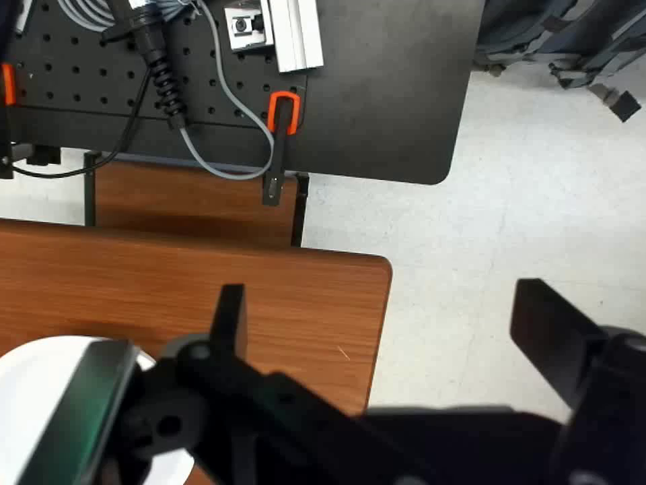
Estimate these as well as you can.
If I'm looking through this camera, how far away is the point at (480, 333)? No need to be exact. Answer in a sentence. -> In this image, the depth of the point at (480, 333) is roughly 137 cm.
distance from camera to the bowl at (27, 403)? No need to be exact. Answer in a sentence. -> The image puts the bowl at (27, 403) at a depth of 48 cm.
Guess how far the point at (462, 443) is from the lens. No need to be exact. Answer in a sentence. -> The image puts the point at (462, 443) at a depth of 9 cm.
I'd like to know which is nearer the camera: the point at (272, 52) or the point at (82, 432). Answer in a sentence. -> Comparing the point at (272, 52) with the point at (82, 432), the nearer to the camera is the point at (82, 432).
Between the point at (272, 52) and the bowl at (27, 403), how far is it? No need to be exact. Answer in a sentence. -> The distance from the bowl at (27, 403) to the point at (272, 52) is 42 cm.
From the camera's point of view, is the point at (484, 383) or the point at (51, 254) farther away? Answer in a sentence. -> Checking the point at (51, 254) against the point at (484, 383), the farther from the camera turns out to be the point at (484, 383).
Depth reading at the point at (27, 421)? No need to be exact. Answer in a sentence. -> In camera coordinates, the point at (27, 421) has a depth of 49 cm.
